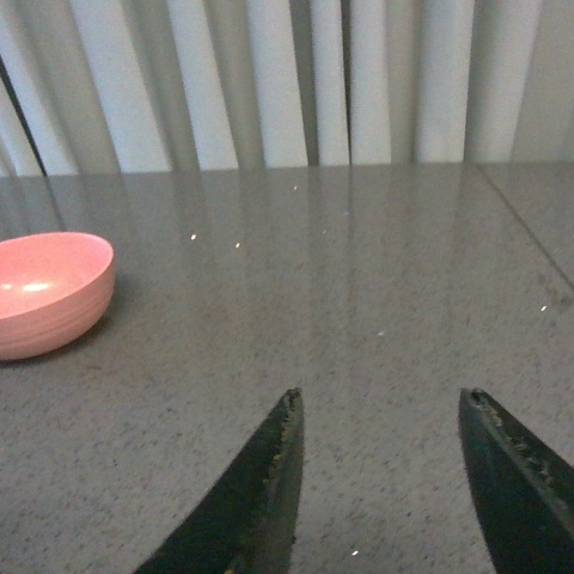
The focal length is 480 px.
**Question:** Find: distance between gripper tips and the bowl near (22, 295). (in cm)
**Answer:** 40.3

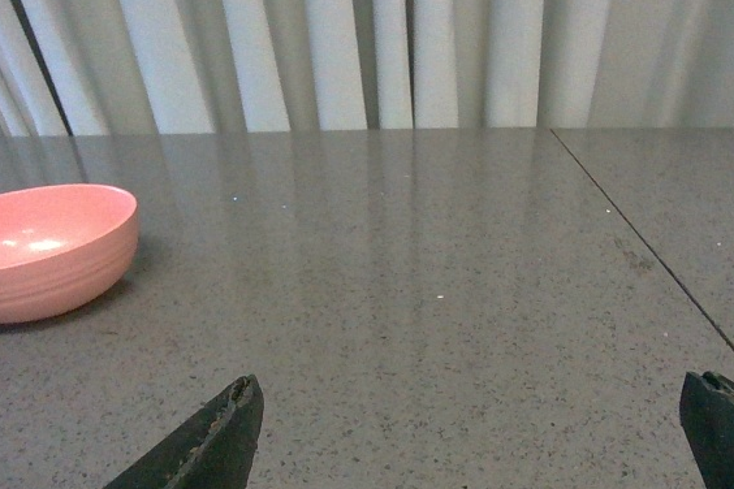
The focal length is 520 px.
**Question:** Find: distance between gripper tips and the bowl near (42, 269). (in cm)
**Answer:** 28.1

